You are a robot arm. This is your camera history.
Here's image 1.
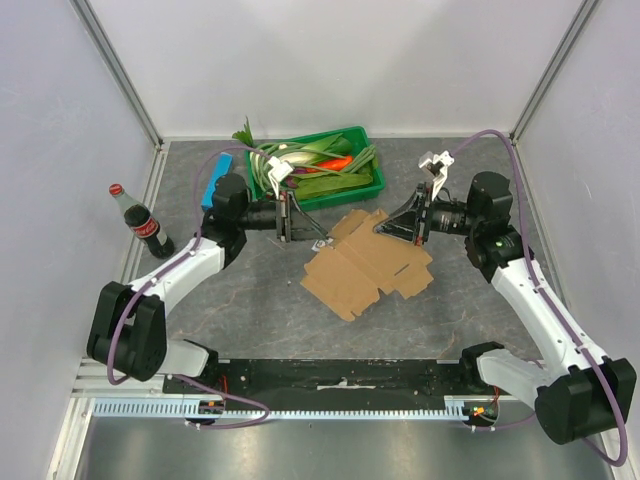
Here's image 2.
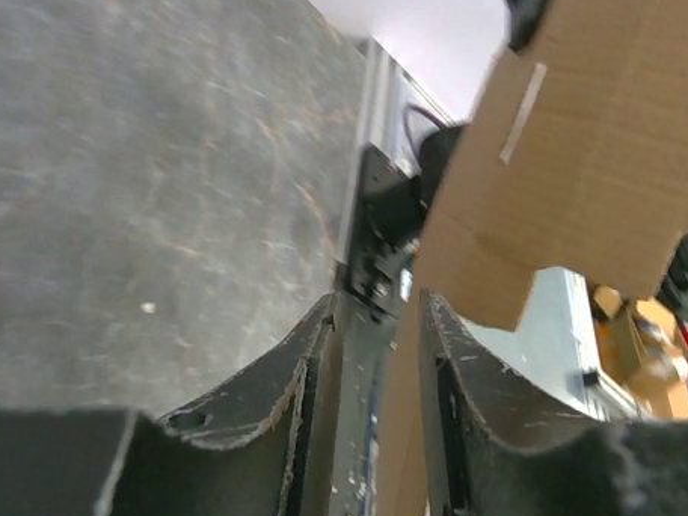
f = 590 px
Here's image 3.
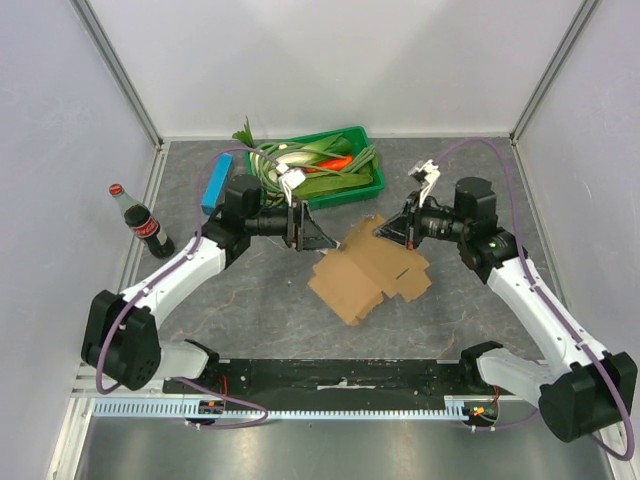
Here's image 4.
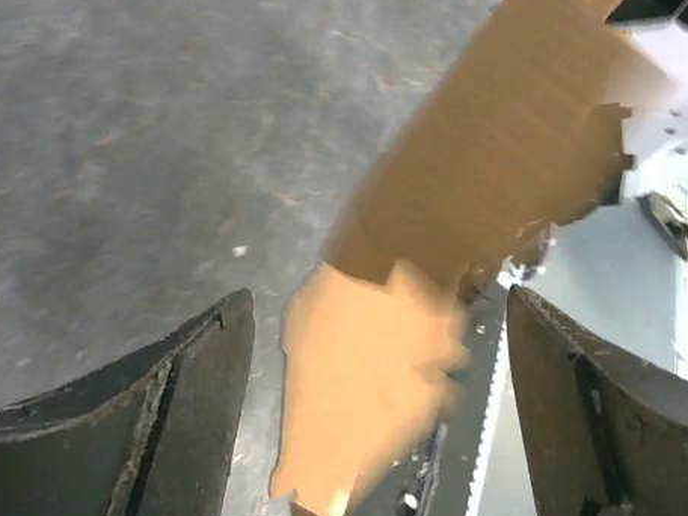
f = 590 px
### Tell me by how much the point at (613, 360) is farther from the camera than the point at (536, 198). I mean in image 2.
234.7 centimetres.

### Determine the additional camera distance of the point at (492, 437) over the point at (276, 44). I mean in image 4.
6.7 centimetres.

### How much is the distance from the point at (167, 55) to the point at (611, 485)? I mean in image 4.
37.1 centimetres.

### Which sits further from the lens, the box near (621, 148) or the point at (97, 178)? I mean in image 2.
The point at (97, 178).

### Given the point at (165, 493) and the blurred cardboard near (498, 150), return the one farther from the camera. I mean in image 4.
The blurred cardboard near (498, 150).

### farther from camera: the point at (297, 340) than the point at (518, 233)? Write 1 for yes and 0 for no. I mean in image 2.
0

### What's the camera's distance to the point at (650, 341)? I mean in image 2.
245.1 centimetres.

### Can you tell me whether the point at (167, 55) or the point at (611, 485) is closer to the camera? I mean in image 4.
The point at (611, 485).

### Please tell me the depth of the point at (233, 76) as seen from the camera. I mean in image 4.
41.0 centimetres.

